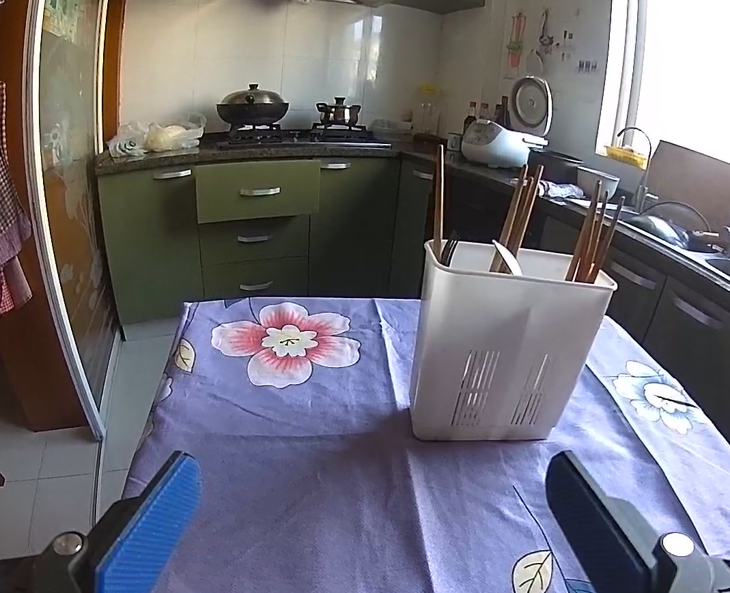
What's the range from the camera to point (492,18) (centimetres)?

I'd estimate 177.6 centimetres.

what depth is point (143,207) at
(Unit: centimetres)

Close to 147.5 centimetres.

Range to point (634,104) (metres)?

Point (634,104) sits about 1.346 metres away.

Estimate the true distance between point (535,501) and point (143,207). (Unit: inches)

Just about 64.8 inches.

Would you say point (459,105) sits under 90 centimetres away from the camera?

No.

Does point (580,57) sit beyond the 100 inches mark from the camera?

No.

